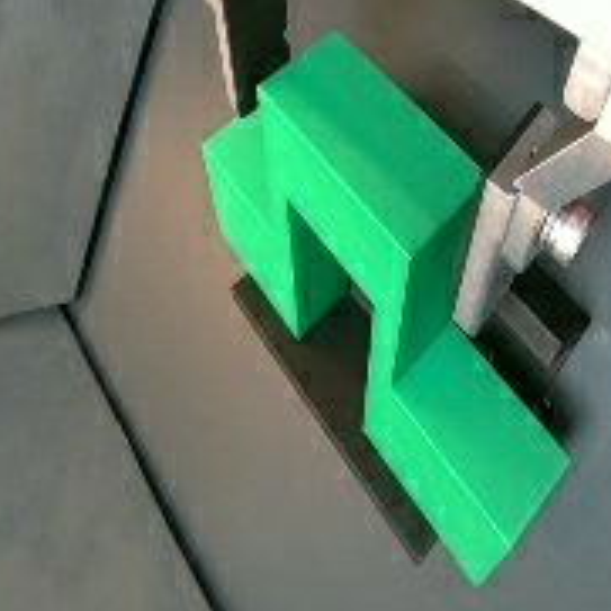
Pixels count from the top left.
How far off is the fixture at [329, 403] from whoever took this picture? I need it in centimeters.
21.8 cm.

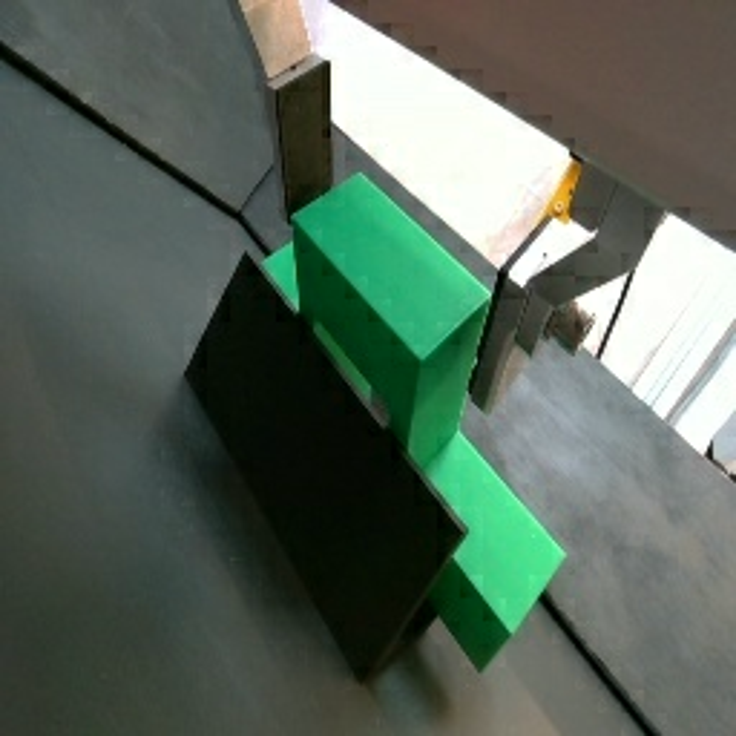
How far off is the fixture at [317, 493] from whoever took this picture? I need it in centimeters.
15.4 cm.

